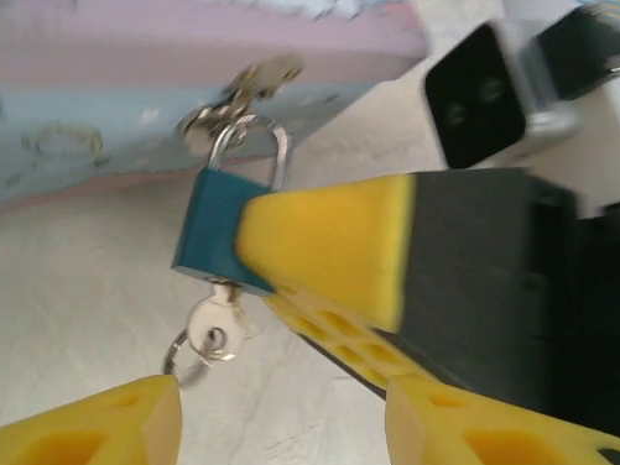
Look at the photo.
required gripper move to reach the key at pixel [215, 323]:
Left by 1.5 cm / up by 0.4 cm / forward by 1.9 cm.
end effector tip to the padlock at pixel [215, 226] distance:
3.9 cm.
